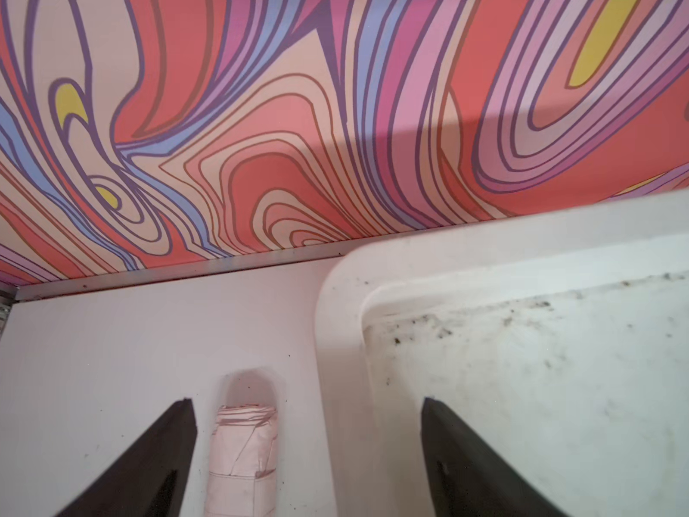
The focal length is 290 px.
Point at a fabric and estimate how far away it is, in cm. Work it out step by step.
Position in the image: (245, 437)
Opposite edges: (210, 459), (276, 463)
Size in the image = sqrt((276 - 210)**2 + (463 - 459)**2) = 66 px
Physical size ~ 6.4 cm
Distance from the camera = focal length * physical size / size in the image = 290 * 6.4 / 66 = 28.1 cm
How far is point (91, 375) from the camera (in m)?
0.363
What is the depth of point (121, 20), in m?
0.197
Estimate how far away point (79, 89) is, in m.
0.228
